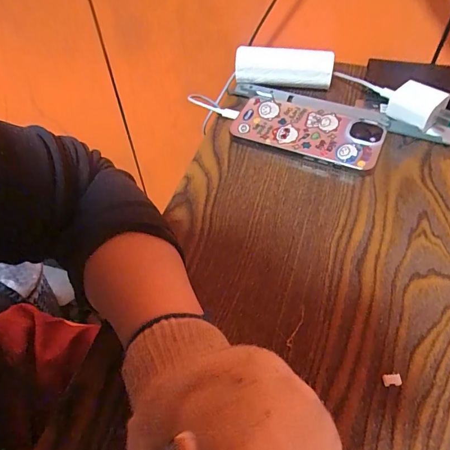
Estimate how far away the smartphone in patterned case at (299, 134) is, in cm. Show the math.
Edge pixels: (237, 116), (380, 152)
True span ~ 14.4 cm
Span in pixels = sqrt((380 - 237)**2 + (152 - 116)**2) = 147 px
Focal length ~ 380 px
Depth = focal length * true span / span in pixels = 380 * 14.4 / 147 = 37.2 cm
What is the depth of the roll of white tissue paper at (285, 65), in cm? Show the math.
Edge pixels: (234, 64), (333, 71)
True span ~ 10.8 cm
Span in pixels = sqrt((333 - 234)**2 + (71 - 64)**2) = 99 px
Depth = focal length * true span / span in pixels = 380 * 10.8 / 99 = 41.5 cm
